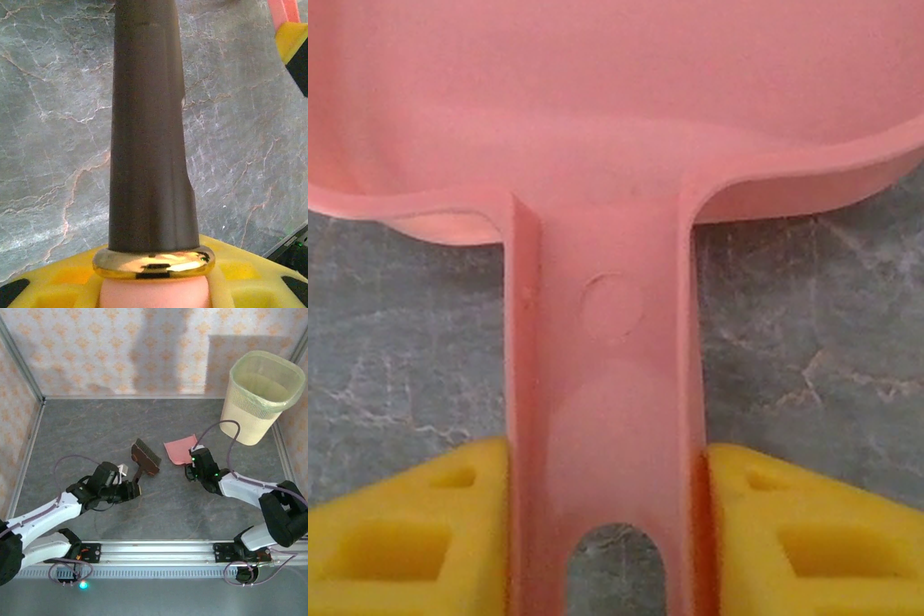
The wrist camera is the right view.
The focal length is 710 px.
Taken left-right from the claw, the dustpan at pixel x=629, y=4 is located 0.2 cm to the right.
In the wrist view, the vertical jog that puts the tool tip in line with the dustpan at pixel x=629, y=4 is 4.6 cm up.
